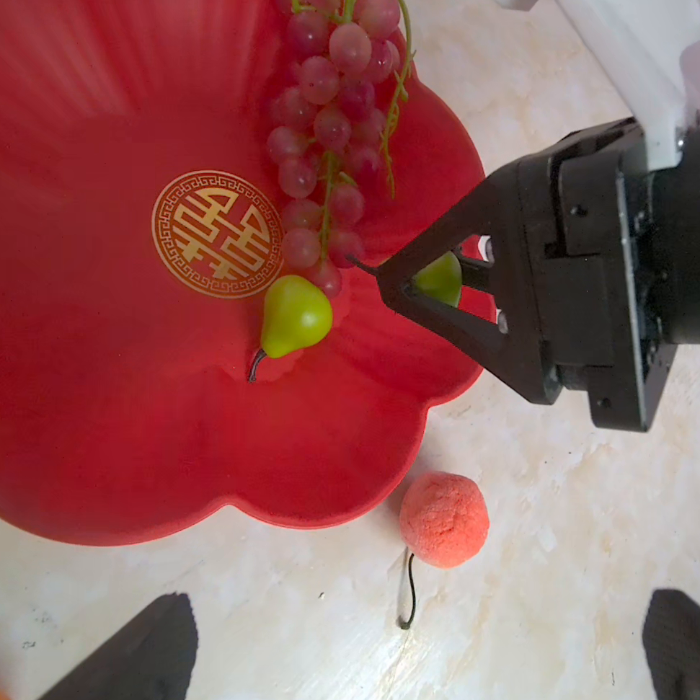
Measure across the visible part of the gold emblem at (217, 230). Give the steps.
True size ≈ 5.9 cm
Edges: (217, 171), (217, 297)
Apparent size = 297 − 171 = 126 px
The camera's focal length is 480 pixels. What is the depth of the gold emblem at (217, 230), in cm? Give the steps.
Distance = focal length × true size / apparent size = 480 × 5.9 / 126 = 22.5 cm
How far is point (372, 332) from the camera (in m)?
0.247
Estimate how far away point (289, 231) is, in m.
0.229
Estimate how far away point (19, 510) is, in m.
0.131
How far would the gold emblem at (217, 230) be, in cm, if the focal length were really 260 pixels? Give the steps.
Distance = focal length × true size / apparent size = 260 × 5.9 / 126 = 12.2 cm
